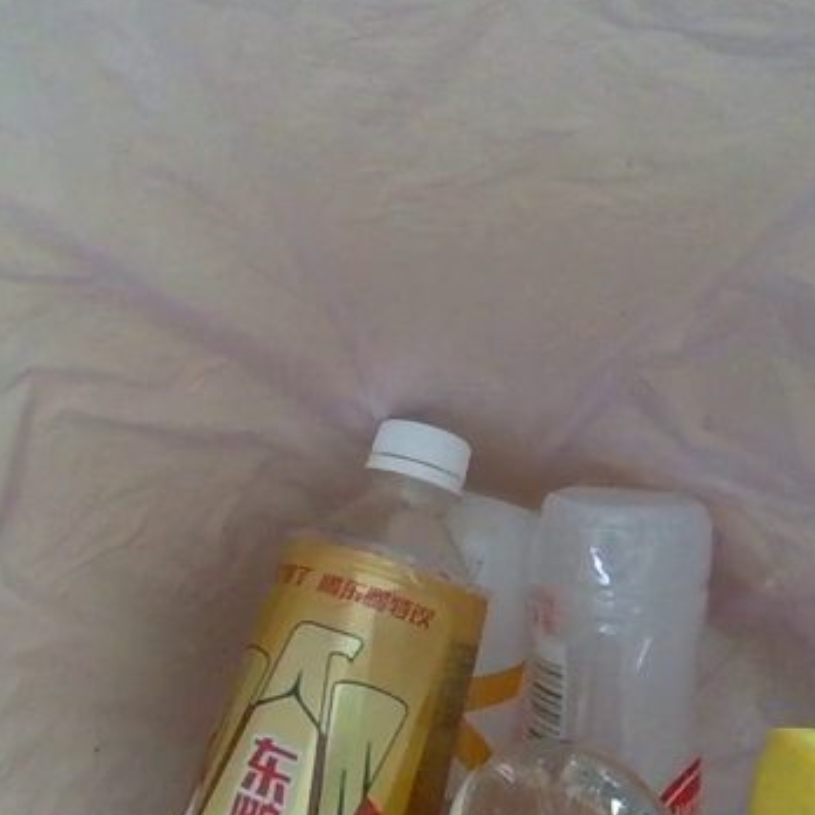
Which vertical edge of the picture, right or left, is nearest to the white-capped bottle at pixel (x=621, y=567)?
right

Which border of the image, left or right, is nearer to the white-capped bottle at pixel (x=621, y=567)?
right

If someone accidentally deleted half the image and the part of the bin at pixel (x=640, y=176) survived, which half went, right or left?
left

